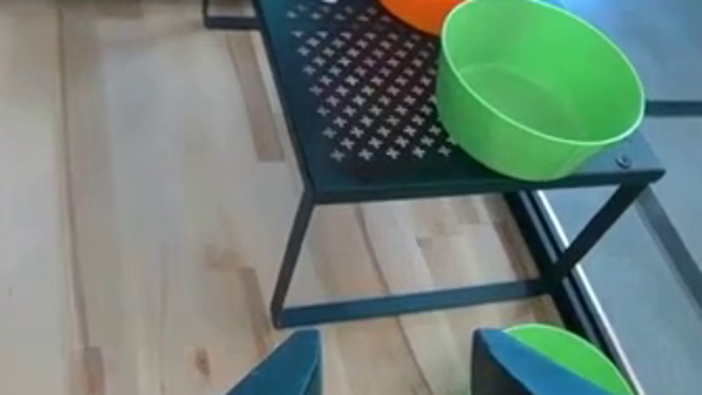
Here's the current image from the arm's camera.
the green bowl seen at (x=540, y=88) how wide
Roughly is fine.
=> I'd put it at 12cm.
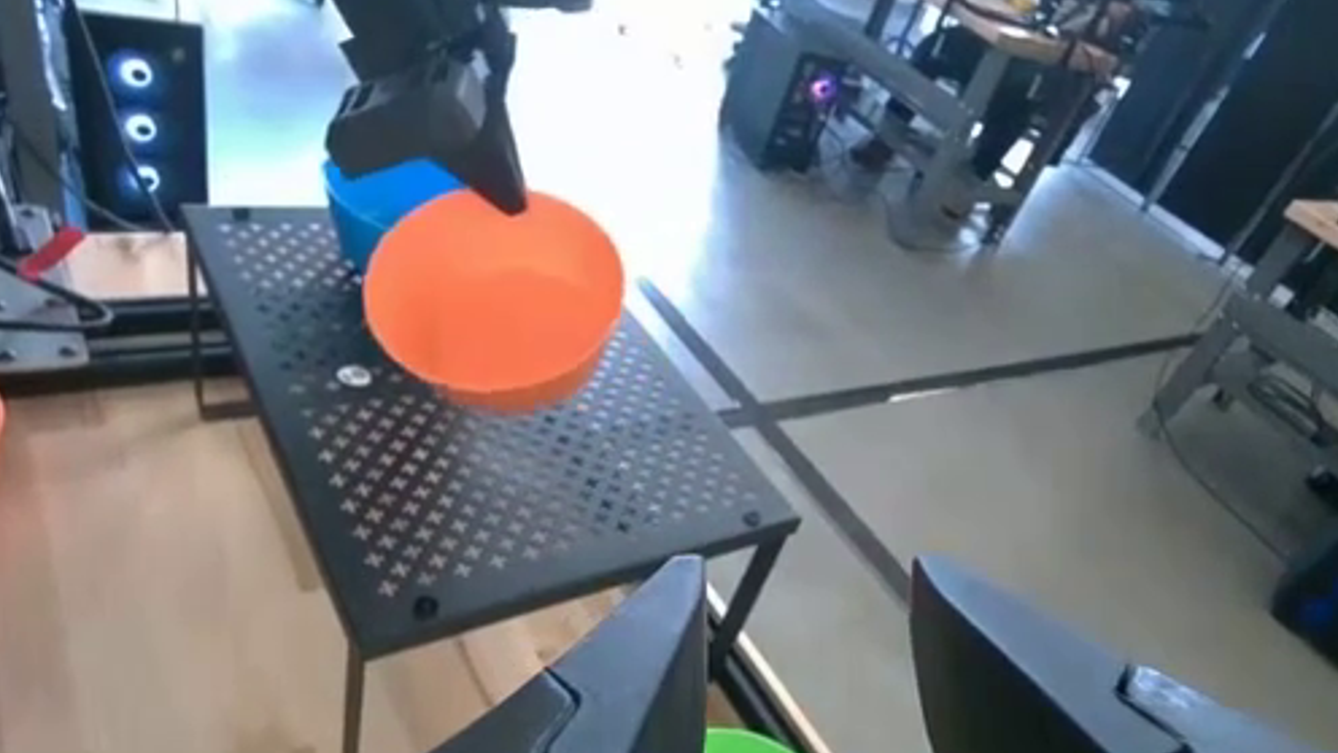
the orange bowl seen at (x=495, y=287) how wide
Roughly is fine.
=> I'd put it at 12cm.
